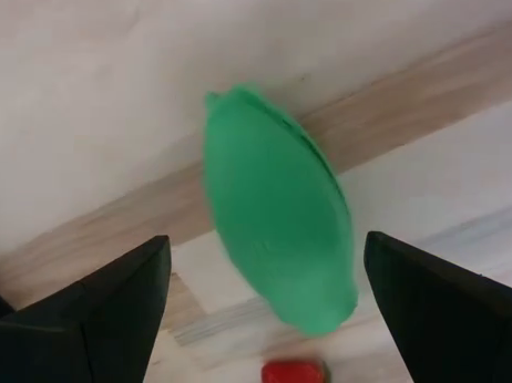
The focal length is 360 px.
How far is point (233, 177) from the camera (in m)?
0.113
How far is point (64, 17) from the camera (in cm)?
13.1
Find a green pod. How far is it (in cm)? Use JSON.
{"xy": [276, 241], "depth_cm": 11.7}
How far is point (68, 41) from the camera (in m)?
0.135
